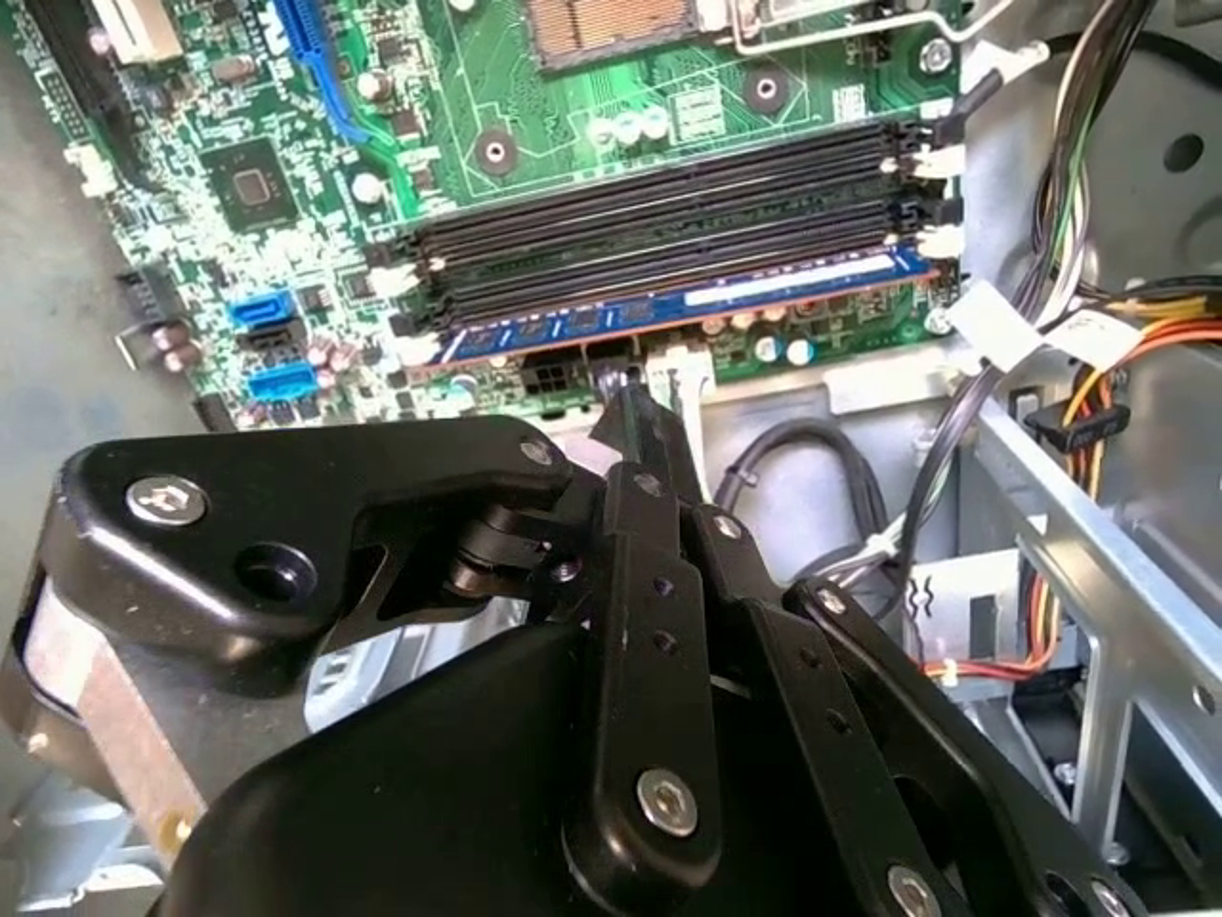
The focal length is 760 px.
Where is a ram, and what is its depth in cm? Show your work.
Location: (669, 316)
Endpoints: (439, 351), (925, 260)
Apparent span = sqrt((925 - 439)^2 + (351 - 260)^2) = 494 px
Actual span ≈ 13.2 cm
Depth = focal length * actual span / apparent span = 760 * 13.2 / 494 = 20.3 cm
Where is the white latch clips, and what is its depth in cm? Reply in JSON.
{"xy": [936, 241], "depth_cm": 20.1}
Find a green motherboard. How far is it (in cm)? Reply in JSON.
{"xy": [518, 134], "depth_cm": 20.7}
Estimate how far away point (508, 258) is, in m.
0.218
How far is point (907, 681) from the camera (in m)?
0.105
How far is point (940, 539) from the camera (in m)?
0.273
